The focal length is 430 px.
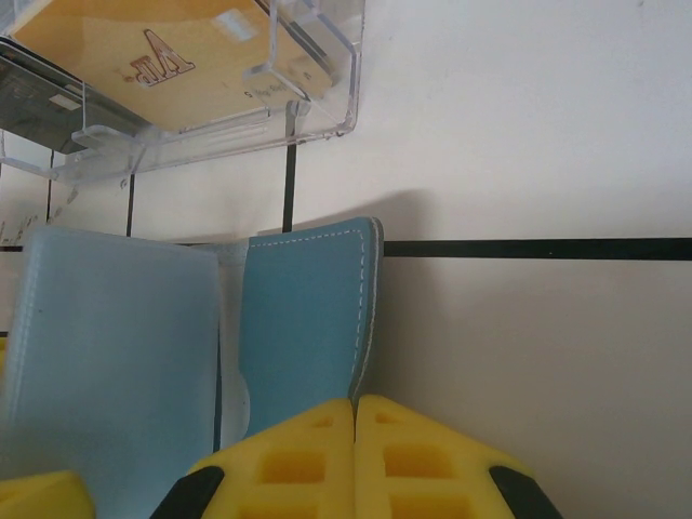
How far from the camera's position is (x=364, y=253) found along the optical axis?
9.8 cm

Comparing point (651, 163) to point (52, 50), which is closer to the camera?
point (651, 163)

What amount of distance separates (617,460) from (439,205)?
61mm

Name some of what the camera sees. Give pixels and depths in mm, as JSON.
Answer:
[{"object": "tan card", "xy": [163, 53], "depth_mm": 119}]

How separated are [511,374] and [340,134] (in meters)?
0.076

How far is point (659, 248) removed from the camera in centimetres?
7.5

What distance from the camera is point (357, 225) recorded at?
10.1 centimetres

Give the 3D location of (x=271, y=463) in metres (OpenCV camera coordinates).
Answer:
(-0.012, 0.033, 0.070)

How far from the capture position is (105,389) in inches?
4.27

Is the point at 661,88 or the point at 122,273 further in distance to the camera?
the point at 122,273

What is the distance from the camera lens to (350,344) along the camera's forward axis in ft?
0.328

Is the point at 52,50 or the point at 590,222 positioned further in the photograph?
the point at 52,50

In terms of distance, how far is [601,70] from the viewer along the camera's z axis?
0.267 ft

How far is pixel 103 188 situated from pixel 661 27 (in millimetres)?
219

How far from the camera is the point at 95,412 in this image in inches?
4.19

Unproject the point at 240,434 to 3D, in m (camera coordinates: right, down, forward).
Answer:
(-0.033, 0.054, 0.135)

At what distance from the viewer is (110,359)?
11.0 centimetres
